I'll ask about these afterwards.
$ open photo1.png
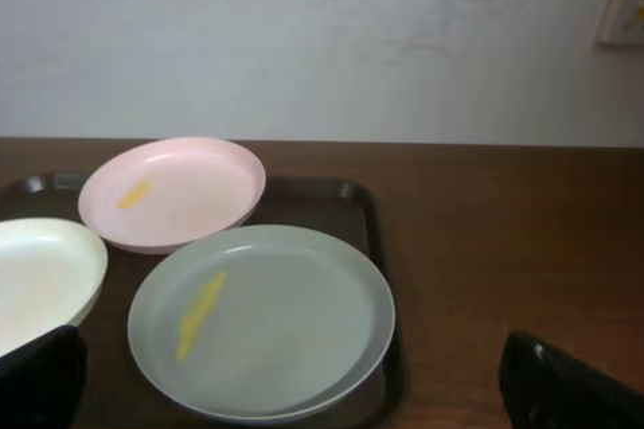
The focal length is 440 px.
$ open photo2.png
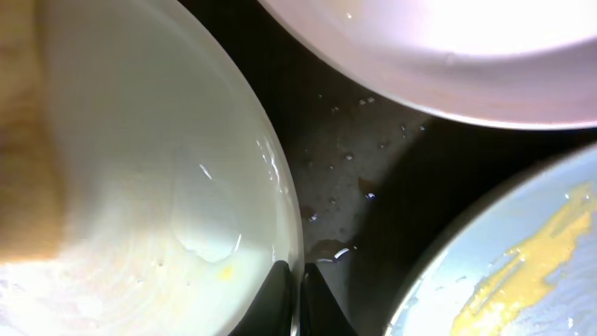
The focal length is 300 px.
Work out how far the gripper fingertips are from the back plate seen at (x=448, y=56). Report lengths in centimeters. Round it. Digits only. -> 8
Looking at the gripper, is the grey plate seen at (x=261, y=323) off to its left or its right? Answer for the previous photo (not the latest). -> left
